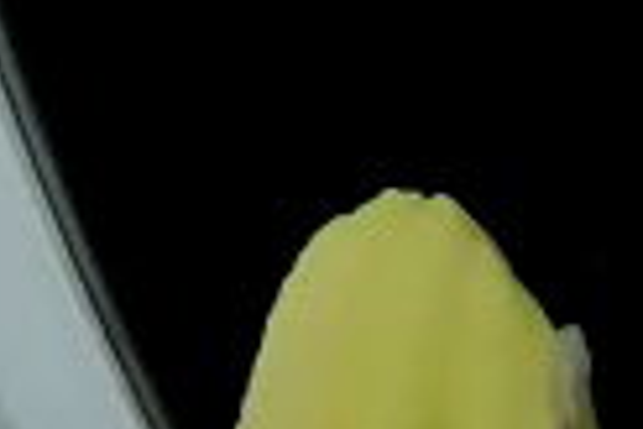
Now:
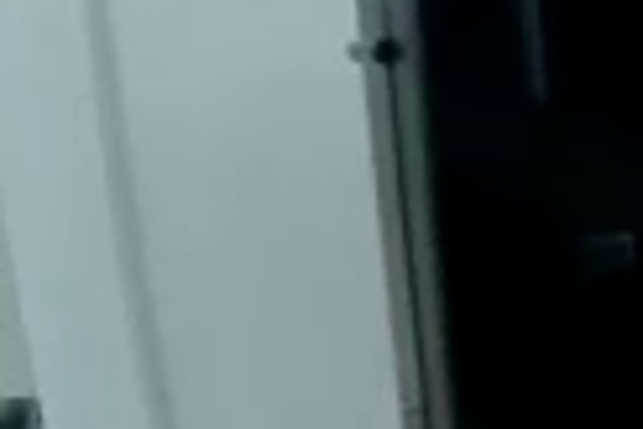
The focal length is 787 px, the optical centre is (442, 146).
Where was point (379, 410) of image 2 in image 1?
hidden
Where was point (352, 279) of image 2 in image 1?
hidden
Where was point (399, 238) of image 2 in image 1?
out of view
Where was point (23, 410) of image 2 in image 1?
out of view
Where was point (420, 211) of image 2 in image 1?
out of view
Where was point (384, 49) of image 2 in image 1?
out of view
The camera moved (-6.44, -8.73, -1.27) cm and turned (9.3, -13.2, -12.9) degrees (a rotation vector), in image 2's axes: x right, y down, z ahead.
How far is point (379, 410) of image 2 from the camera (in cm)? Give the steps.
Same point in image 1: hidden, so can't triangulate
Estimated depth: about 66.1 cm
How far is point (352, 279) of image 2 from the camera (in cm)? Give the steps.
Same point in image 1: hidden, so can't triangulate
Estimated depth: about 65.2 cm
